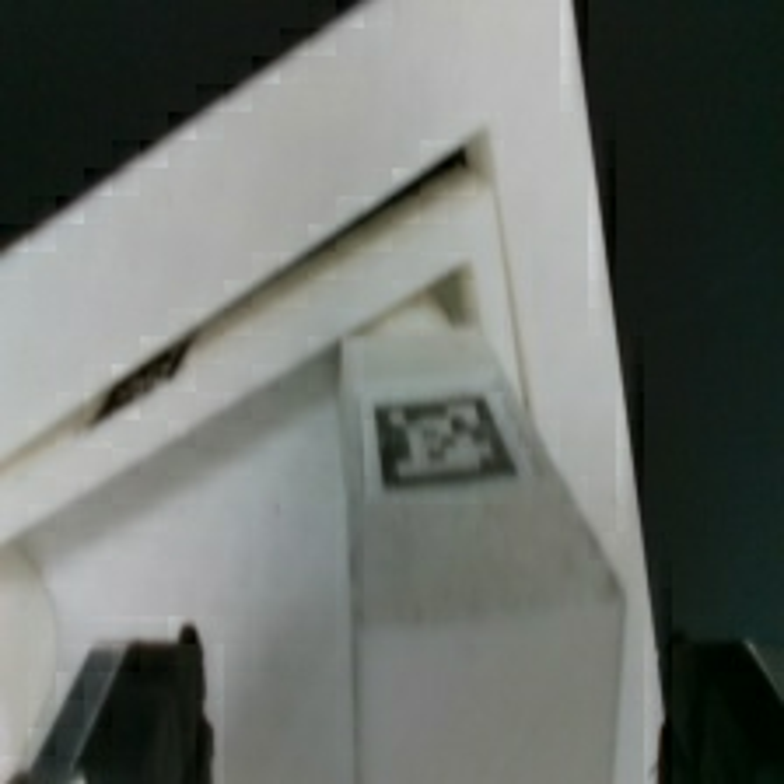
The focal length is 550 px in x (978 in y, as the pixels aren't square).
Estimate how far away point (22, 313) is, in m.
0.107
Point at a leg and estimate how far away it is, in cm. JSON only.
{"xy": [449, 491], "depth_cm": 7.7}
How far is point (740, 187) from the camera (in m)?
0.149
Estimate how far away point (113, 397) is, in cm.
11.6
